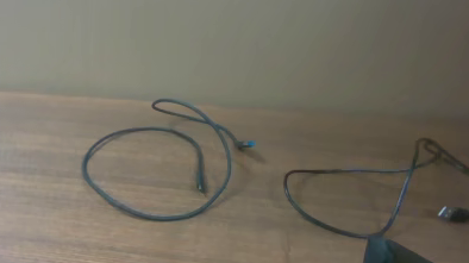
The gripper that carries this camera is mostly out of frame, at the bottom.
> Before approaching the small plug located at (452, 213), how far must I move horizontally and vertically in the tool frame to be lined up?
27.2 cm right; 18.3 cm down
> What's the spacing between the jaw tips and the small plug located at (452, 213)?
roughly 41.0 cm
